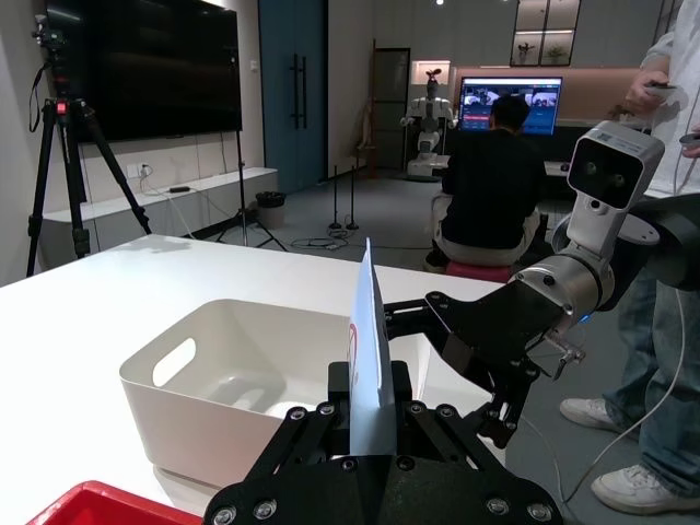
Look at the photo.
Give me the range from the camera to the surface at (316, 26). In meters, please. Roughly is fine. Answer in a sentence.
Its depth is about 4.4 metres.
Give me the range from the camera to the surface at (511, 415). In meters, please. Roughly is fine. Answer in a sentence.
Its depth is about 0.3 metres.
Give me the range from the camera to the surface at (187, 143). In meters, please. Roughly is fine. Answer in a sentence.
Its depth is about 3.1 metres.
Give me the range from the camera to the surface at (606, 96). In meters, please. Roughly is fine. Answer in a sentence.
Its depth is about 4.3 metres.
